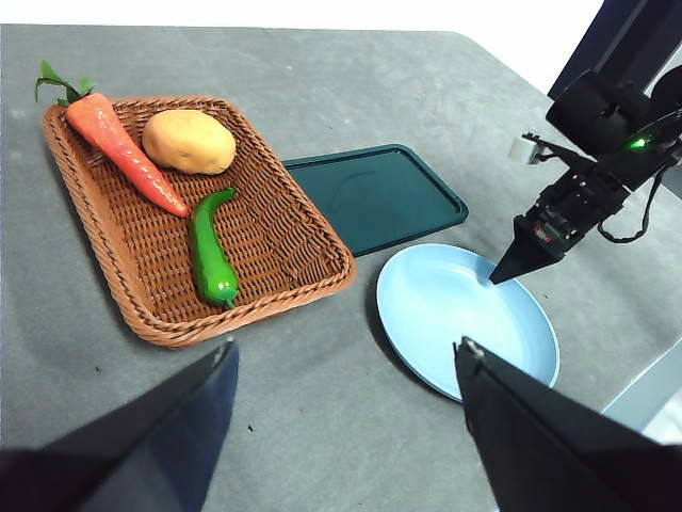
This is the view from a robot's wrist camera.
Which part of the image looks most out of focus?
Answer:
The dark fingers at the bottom
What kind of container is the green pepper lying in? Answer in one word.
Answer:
Basket
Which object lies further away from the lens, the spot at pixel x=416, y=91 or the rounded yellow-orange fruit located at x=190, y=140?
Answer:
The spot at pixel x=416, y=91
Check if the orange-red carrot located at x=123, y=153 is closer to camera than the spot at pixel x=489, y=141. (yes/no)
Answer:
Yes
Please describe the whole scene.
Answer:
A grey surface holds a brown wicker basket with a carrot, a yellow potato-like item and a green pepper in it. A dark green tray and a pale blue plate are to its right, and a black robotic gripper reaches in over the plate. Two blurry dark fingers show at the bottom edge.
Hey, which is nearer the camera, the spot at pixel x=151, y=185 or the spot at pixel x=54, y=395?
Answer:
The spot at pixel x=54, y=395
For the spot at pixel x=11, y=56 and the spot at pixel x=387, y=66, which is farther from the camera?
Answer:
The spot at pixel x=387, y=66
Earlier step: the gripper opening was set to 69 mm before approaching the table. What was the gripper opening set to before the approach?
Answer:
The gripper opening was set to 69 mm.
